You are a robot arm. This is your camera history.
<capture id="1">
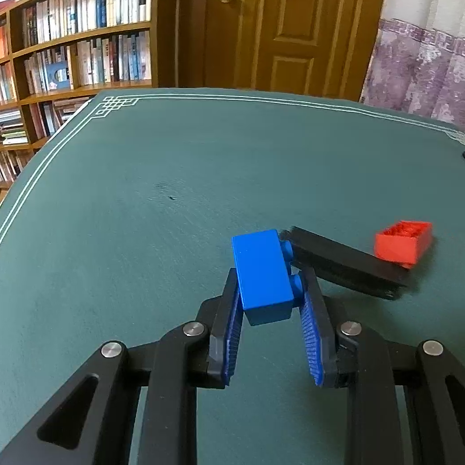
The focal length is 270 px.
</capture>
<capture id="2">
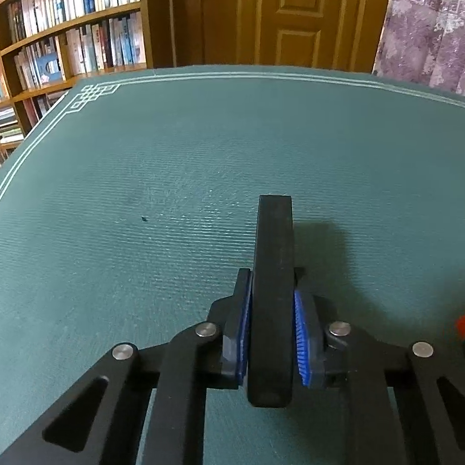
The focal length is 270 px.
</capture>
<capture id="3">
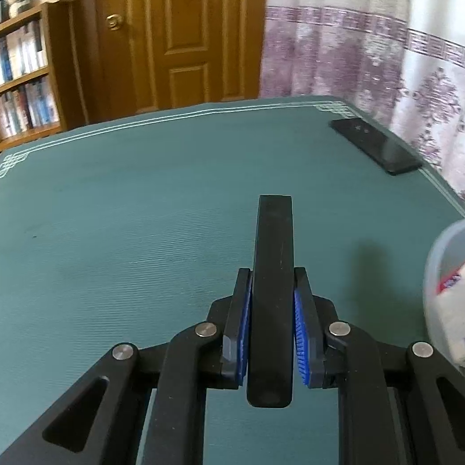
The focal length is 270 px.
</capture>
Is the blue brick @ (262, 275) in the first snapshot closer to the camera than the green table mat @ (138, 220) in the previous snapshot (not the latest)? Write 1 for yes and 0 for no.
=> 1
